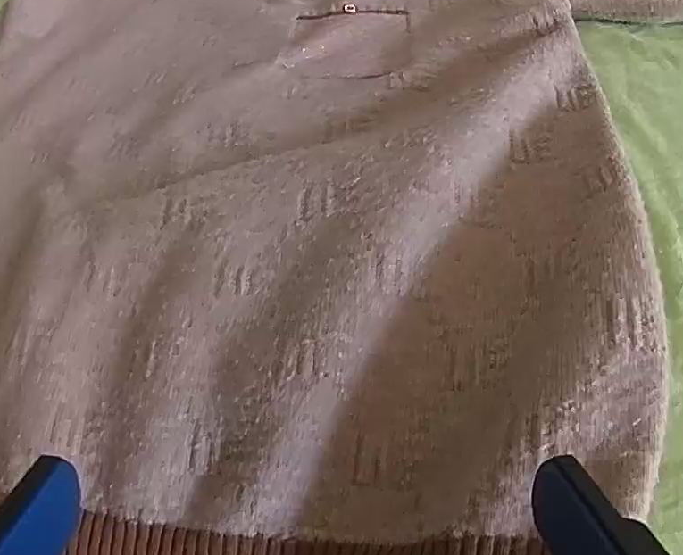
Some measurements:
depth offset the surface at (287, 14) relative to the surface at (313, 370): 0.165 metres
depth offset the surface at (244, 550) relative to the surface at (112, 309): -0.054 metres
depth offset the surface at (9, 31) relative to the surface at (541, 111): 0.150 metres
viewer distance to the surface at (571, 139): 0.247 metres
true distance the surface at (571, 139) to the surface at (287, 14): 0.225 metres
